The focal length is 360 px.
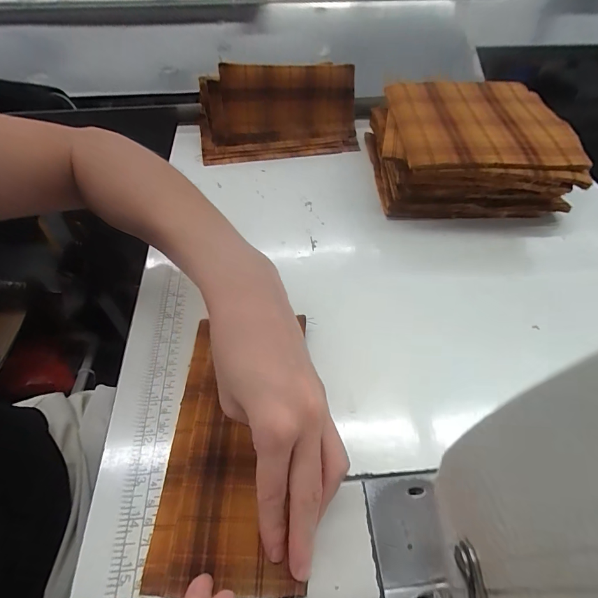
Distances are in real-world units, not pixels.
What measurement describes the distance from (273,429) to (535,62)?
1.103 meters

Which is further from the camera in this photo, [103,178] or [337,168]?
[337,168]

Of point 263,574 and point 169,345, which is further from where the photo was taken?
point 169,345

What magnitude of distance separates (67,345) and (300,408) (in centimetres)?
104.3

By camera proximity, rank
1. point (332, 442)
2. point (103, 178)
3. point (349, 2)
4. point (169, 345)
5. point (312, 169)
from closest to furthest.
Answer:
1. point (332, 442)
2. point (103, 178)
3. point (169, 345)
4. point (312, 169)
5. point (349, 2)

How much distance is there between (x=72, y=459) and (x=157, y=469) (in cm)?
20.2

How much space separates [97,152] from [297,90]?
306 mm

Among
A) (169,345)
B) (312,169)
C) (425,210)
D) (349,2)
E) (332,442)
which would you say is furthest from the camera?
(349,2)

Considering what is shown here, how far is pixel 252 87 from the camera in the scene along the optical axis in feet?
1.555

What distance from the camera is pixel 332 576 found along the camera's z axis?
0.652 feet

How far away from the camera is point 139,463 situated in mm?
237

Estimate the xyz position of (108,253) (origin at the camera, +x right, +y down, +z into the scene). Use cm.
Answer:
(-51.2, -12.2, 96.1)

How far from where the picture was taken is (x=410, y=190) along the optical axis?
37.7 centimetres

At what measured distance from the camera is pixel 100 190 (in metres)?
0.267

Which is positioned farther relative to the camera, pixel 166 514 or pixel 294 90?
pixel 294 90

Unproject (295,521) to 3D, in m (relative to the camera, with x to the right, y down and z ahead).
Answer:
(-0.002, 0.116, 0.187)

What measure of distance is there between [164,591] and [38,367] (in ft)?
3.127

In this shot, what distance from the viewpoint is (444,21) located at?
84.8 cm

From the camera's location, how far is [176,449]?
0.242 meters

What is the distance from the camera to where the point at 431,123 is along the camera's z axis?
395 mm

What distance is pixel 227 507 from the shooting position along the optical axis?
0.219m

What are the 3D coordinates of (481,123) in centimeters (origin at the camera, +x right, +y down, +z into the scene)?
(19.8, -19.2, 39.1)

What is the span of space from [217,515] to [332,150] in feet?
1.473
